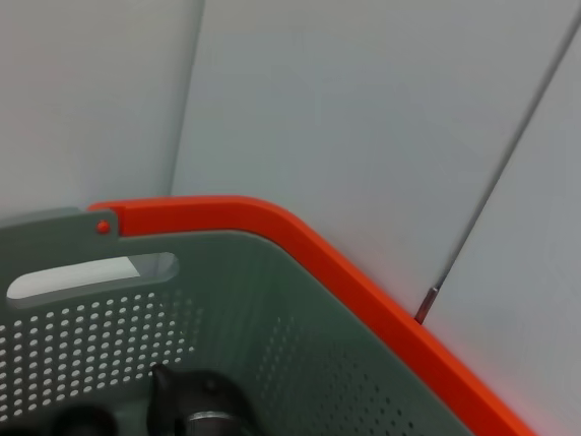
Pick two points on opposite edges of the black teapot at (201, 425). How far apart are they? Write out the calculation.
Real size ≈ 8.1 cm
Endpoints: (147, 425), (256, 425)
Size in pixels = 256 - 147 = 109 px
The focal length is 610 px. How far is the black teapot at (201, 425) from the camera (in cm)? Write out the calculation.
Depth = focal length × real size / size in pixels = 610 × 8.1 / 109 = 45.3 cm
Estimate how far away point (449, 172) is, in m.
0.36
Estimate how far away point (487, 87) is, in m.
0.33
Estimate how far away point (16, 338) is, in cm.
39.0
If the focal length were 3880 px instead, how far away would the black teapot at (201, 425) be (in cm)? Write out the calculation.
Depth = focal length × real size / size in pixels = 3880 × 8.1 / 109 = 288.3 cm
